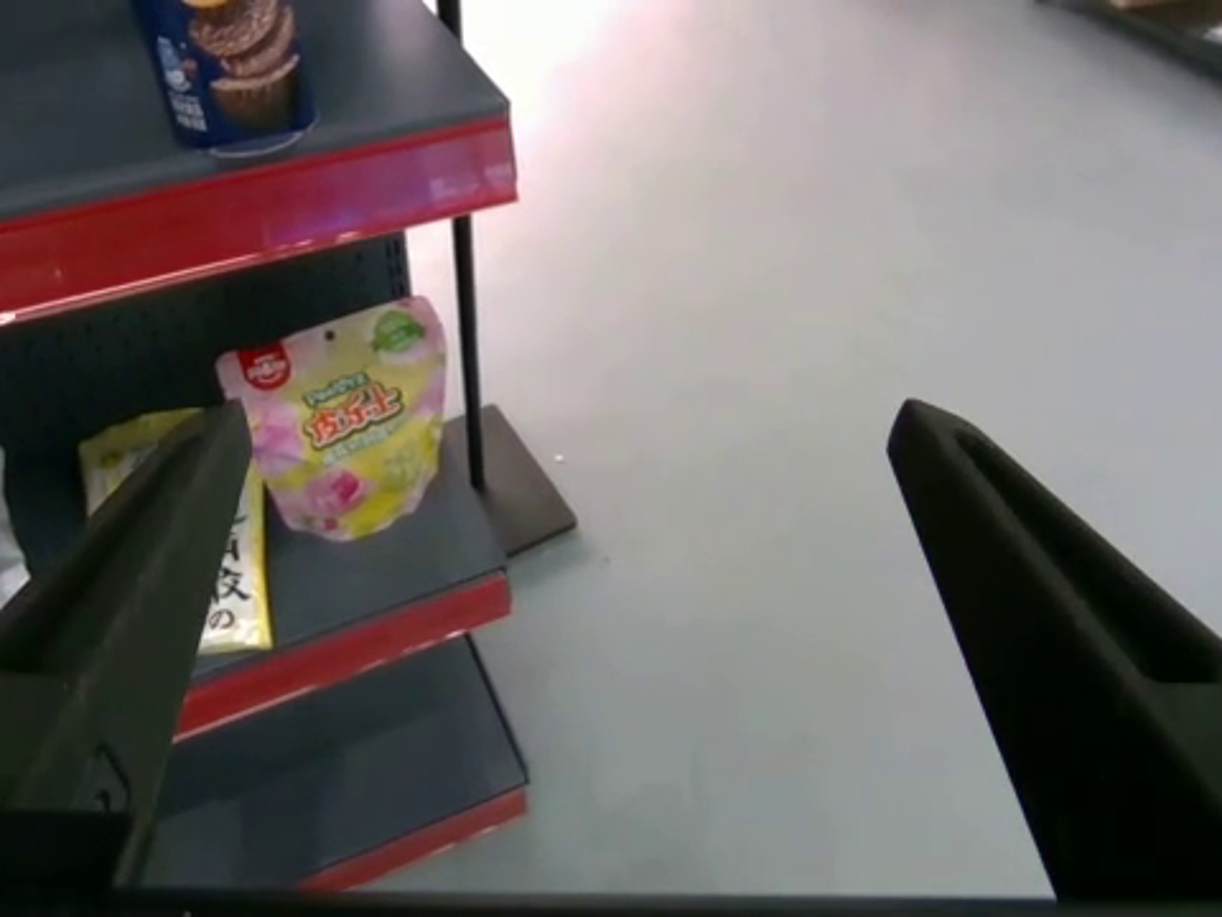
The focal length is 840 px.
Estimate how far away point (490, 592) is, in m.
0.734
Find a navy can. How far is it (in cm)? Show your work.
Pixel: (225, 42)
Opposite edges: (158, 83), (302, 51)
Apparent size = sqrt((302 - 158)^2 + (83 - 51)^2) = 148 px
Physical size: about 5.8 cm
Depth = focal length * physical size / apparent size = 840 * 5.8 / 148 = 32.9 cm
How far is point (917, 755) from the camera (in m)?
1.148
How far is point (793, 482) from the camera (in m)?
1.406
